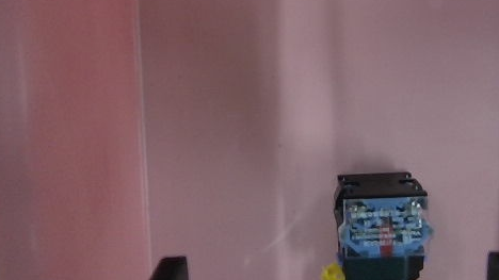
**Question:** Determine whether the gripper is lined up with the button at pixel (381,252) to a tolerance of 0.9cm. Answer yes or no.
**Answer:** no

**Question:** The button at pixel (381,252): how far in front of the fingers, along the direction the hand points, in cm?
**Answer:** about 2.5cm

